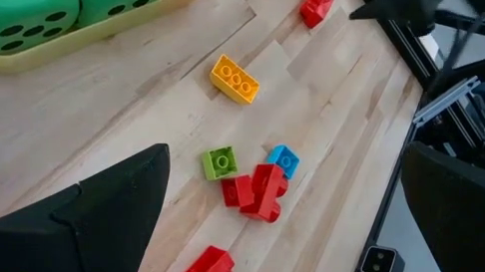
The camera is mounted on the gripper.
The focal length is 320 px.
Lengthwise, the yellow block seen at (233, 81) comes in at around 63 millimeters.
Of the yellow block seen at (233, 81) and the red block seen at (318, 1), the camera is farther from the red block.
